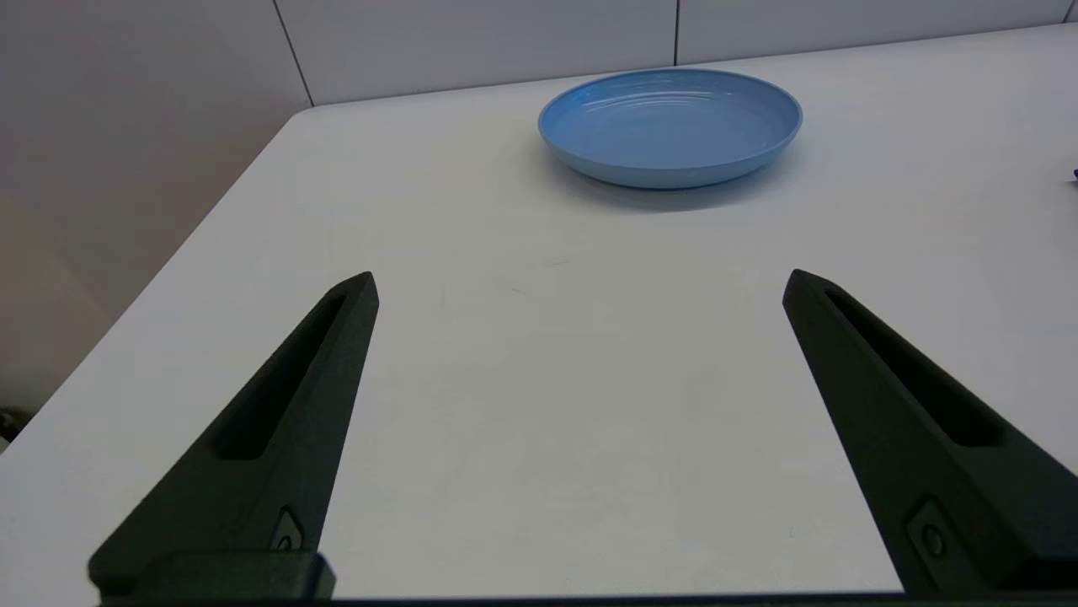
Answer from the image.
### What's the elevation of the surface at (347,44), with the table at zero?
2.3 inches

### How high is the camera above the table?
7.7 inches

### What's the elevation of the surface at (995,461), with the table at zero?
5.1 inches

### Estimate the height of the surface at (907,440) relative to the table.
4.9 inches

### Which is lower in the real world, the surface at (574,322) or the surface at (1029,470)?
The surface at (574,322)

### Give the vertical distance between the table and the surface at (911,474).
4.8 inches

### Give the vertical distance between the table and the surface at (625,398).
0.0 inches

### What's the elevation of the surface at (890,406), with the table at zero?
5.0 inches

